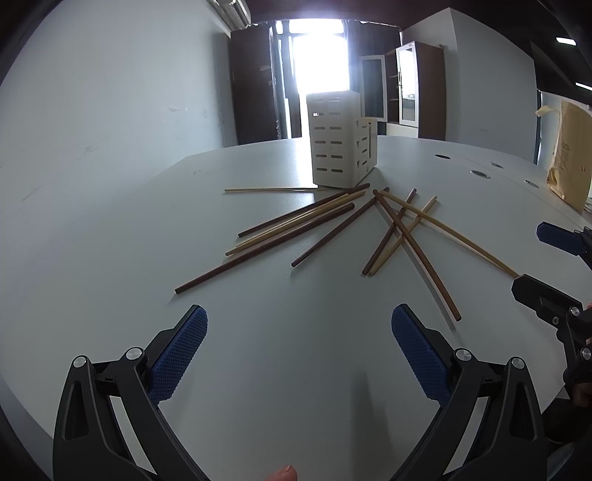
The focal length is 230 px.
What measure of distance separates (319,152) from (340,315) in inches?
11.02

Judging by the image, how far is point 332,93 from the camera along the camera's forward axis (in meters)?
0.289

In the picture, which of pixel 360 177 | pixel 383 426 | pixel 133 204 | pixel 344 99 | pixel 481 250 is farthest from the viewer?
pixel 133 204

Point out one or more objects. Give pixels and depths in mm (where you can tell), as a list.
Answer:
- cream slotted utensil holder [339,144]: 328 mm
- brown paper envelope [570,155]
- white table [111,229]: 338 mm

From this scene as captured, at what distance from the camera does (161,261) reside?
23.6 centimetres

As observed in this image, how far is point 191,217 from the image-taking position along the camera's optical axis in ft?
1.092

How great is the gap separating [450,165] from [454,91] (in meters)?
2.151

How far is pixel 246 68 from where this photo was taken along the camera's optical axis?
5.723ft

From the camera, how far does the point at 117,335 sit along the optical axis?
0.468ft

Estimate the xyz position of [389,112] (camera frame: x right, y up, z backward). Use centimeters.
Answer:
(122.0, 178.3, -252.2)

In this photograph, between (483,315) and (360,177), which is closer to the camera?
(483,315)

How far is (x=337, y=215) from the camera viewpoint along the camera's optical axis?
293 mm

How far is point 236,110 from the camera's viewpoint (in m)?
2.010

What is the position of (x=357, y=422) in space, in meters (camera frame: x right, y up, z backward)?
(0.032, -0.099, -0.093)

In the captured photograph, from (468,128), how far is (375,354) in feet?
8.920

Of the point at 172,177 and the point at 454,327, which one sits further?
the point at 172,177

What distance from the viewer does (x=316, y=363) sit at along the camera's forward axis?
0.427 ft

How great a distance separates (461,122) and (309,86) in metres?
2.182
